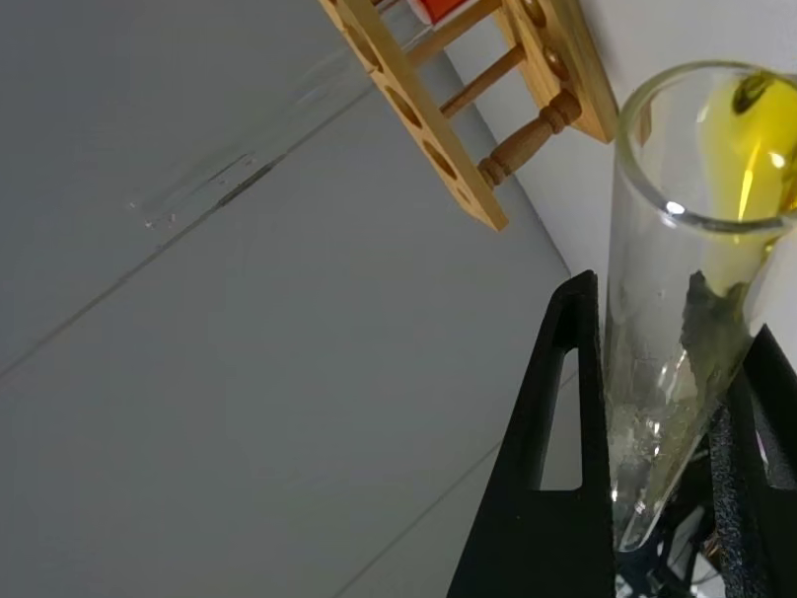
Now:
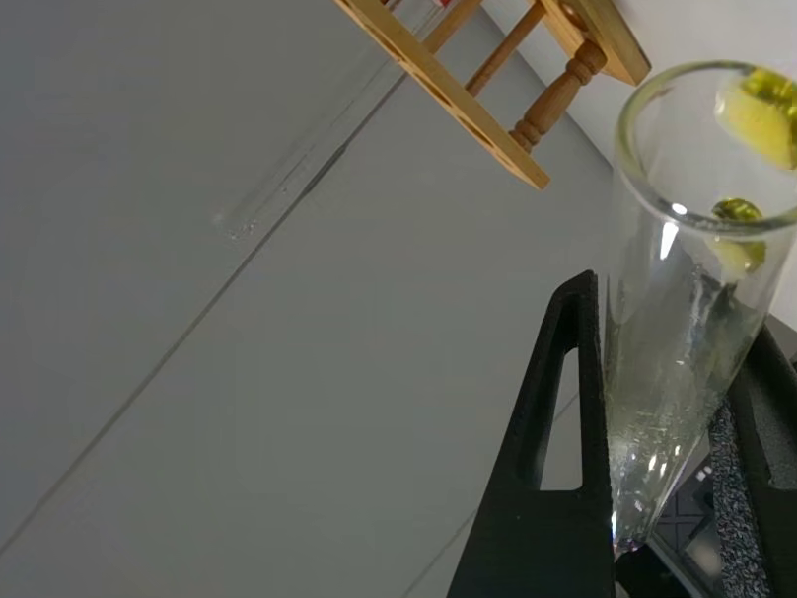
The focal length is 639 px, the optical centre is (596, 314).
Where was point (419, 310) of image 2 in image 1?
[327, 347]
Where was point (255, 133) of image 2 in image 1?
[180, 130]
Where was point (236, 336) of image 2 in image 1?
[108, 350]
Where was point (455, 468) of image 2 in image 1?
[336, 527]
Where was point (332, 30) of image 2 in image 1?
[288, 40]
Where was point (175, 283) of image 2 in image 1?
[45, 279]
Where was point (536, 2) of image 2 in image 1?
[516, 45]
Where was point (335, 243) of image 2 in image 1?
[247, 262]
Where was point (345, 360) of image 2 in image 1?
[233, 392]
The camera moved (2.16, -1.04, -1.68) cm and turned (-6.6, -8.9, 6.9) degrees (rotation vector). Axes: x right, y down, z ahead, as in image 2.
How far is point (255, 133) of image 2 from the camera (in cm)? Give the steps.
In image 1: (180, 130)
Lens distortion: small
Corrected for the turn = (180, 130) rotated by (6.6, 8.9, -6.9) degrees = (276, 111)
Shift in y = 111 - 133 = -22 px
Pixels from centre = 111 - 314 = -203 px
Depth = (focal length * move down - pixels from centre * move ahead) / shift = (639 * (-1.04) - (-203) * (-1.68)) / (-22) = (-664.56 - 341.04) / (-22) = -1005.6 / (-22) = 45.7 cm
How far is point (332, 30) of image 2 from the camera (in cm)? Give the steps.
In image 1: (288, 40)
Lens distortion: small
Corrected for the turn = (288, 40) rotated by (6.6, 8.9, -6.9) degrees = (356, 3)
Shift in y = 3 - 30 = -27 px
Pixels from centre = 3 - 314 = -311 px
Depth = (focal length * move down - pixels from centre * move ahead) / shift = (639 * (-1.04) - (-311) * (-1.68)) / (-27) = (-664.56 - 522.48) / (-27) = -1187.04 / (-27) = 44.0 cm
